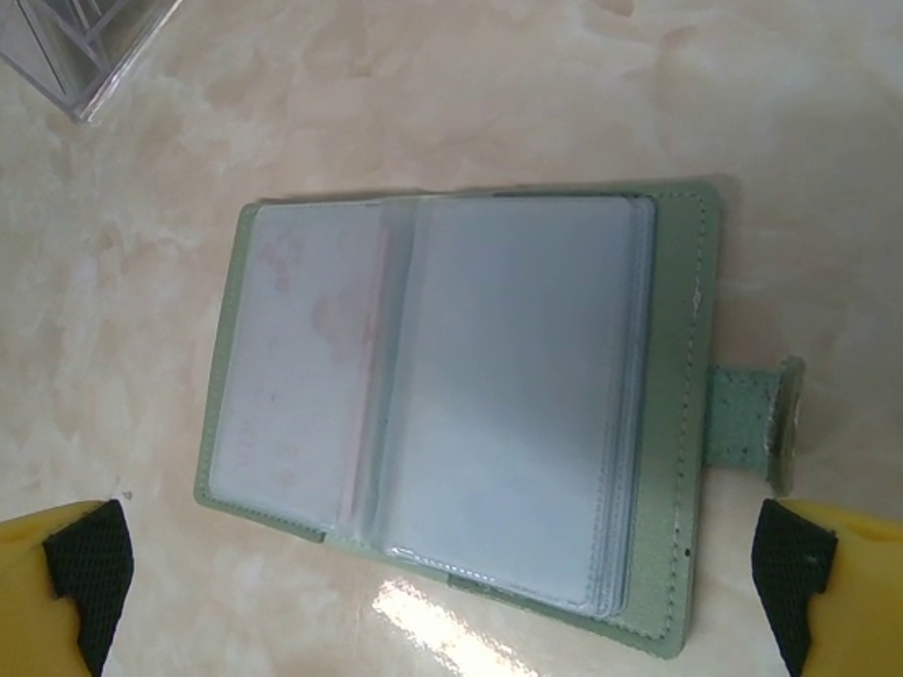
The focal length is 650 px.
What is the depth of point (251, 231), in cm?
22.4
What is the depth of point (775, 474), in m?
0.133
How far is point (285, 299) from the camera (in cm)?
20.9
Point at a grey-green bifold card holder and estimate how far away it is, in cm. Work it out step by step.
Pixel: (469, 394)
Endpoints: (474, 591), (537, 190)
Apparent size = √((537 - 474)² + (591 - 190)²) = 406 px
Actual size ≈ 10.4 cm
Depth = focal length · actual size / apparent size = 650 · 10.4 / 406 = 16.7 cm
